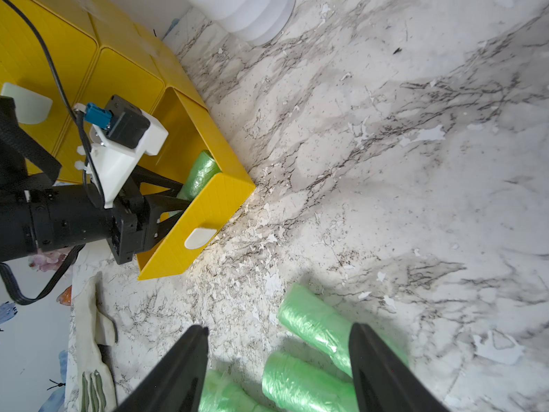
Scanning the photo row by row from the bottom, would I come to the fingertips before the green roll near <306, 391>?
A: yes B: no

B

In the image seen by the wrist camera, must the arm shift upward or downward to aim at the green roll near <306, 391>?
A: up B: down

B

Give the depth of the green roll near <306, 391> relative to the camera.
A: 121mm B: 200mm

B

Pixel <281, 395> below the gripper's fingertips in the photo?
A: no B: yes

B

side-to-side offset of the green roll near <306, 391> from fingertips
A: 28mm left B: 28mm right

B

